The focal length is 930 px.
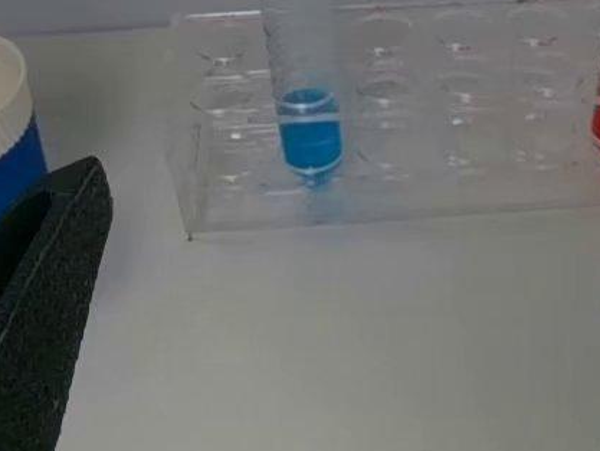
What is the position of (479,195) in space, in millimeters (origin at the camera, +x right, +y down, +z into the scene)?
(93, -16, 469)

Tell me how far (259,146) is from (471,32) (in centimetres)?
14.2

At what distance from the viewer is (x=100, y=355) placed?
43.0 centimetres

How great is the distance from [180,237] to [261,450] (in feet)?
0.438

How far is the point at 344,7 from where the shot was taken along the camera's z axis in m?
0.559

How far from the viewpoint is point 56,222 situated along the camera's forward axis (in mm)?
107

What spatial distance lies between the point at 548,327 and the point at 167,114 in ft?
0.774

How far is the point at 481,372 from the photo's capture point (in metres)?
0.398

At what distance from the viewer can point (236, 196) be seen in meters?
0.478

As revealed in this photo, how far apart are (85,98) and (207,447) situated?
257mm

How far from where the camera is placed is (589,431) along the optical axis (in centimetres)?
37.2

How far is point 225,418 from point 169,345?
4.9 centimetres

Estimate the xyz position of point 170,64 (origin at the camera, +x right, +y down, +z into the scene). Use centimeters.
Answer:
(-7.5, -9.6, 56.3)

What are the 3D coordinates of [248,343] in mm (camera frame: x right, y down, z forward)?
(-22, 53, 424)

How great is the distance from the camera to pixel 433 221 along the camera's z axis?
0.464 m

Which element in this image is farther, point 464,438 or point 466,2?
point 466,2

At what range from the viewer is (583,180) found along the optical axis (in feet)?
1.529

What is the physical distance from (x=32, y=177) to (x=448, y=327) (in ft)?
0.678

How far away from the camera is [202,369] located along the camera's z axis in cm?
41.8
